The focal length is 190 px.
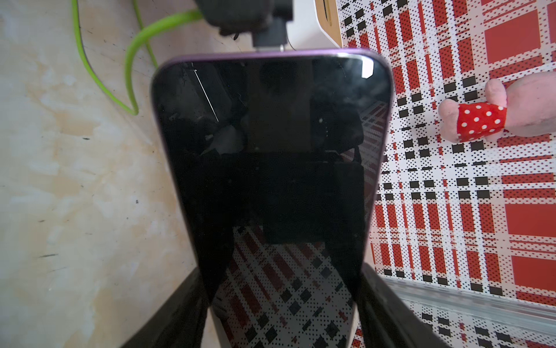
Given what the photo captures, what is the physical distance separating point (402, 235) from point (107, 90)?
0.703 metres

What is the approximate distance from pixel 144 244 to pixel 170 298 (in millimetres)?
110

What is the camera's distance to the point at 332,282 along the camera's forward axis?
0.281 feet

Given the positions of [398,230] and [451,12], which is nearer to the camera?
[451,12]

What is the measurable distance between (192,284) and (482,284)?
2.364ft

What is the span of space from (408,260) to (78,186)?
72.7 cm

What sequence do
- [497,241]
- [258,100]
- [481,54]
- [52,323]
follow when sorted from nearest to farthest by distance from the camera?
[258,100]
[52,323]
[481,54]
[497,241]

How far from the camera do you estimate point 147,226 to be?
0.157 metres

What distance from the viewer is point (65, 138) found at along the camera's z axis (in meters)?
0.127

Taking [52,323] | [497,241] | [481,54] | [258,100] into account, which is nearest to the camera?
[258,100]

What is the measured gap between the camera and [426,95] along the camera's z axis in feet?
1.655

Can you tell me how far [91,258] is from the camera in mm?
130

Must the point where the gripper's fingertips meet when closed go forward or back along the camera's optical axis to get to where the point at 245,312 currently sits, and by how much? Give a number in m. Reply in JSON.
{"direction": "back", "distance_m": 0.026}

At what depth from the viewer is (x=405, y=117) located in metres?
0.542

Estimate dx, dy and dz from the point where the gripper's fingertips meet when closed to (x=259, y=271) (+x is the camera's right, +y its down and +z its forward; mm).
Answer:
(-10, -9, -8)

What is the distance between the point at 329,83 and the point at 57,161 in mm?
170

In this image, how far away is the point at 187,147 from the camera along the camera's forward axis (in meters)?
0.069

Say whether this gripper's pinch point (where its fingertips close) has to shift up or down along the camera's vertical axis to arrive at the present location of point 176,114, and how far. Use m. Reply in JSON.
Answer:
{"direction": "up", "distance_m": 0.068}

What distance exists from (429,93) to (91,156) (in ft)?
2.148

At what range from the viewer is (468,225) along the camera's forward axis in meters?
0.492

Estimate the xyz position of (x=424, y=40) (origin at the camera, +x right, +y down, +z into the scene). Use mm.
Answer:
(361, -304, 485)

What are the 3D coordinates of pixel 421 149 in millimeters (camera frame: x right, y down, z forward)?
(387, -55, 532)

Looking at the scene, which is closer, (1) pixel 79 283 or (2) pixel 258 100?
(2) pixel 258 100

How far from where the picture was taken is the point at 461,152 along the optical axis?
48.1cm

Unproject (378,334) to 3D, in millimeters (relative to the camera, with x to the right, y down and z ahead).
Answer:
(35, 55, 70)

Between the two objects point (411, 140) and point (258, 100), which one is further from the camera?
point (411, 140)

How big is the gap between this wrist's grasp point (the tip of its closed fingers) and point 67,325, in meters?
0.137
